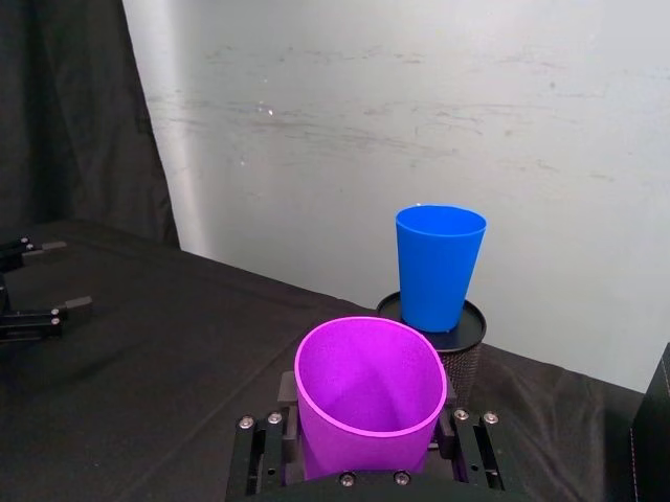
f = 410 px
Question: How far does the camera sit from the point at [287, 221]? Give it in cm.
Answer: Approx. 89.9 cm

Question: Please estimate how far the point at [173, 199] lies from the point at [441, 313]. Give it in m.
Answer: Approx. 0.918 m

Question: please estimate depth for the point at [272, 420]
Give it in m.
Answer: Approx. 0.139 m

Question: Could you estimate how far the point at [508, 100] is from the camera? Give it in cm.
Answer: Approx. 59.8 cm

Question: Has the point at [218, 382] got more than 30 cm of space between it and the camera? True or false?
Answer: True

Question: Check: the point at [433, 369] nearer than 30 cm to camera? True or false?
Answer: True

